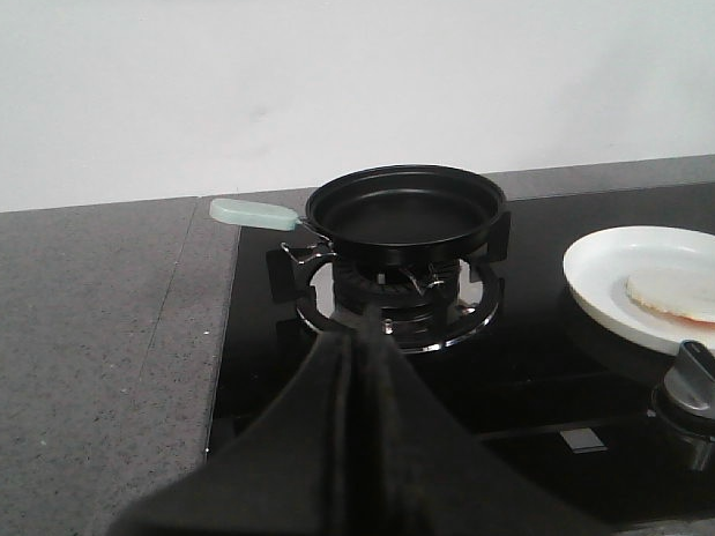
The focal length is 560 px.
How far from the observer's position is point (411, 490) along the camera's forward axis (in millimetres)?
66

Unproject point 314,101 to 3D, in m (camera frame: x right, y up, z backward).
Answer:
(-0.052, 0.204, -0.685)

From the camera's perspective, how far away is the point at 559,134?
0.75 metres

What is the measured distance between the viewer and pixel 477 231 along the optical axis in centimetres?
41.6

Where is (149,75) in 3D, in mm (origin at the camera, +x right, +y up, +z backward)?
(-238, 220, -646)

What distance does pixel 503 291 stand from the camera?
50.5cm

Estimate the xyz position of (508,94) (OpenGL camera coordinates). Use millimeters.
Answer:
(191, 220, -710)

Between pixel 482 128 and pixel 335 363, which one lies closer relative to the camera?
pixel 335 363

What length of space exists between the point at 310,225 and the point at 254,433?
378mm

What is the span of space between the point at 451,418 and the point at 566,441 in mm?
309

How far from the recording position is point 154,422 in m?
0.39

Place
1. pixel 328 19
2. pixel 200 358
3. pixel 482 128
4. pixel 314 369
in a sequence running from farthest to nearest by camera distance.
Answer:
pixel 482 128, pixel 328 19, pixel 200 358, pixel 314 369

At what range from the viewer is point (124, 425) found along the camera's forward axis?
392 millimetres

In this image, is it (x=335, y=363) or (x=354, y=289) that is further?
(x=354, y=289)

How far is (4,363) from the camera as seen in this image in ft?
1.50

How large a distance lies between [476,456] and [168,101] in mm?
674

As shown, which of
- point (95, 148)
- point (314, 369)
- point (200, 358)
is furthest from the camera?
point (95, 148)

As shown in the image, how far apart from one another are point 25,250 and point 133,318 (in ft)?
0.69

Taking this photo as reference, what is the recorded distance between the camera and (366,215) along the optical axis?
51.7 centimetres

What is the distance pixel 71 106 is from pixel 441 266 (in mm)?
485

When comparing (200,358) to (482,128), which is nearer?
(200,358)

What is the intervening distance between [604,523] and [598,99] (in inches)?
22.75

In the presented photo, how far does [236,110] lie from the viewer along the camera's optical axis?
2.228ft
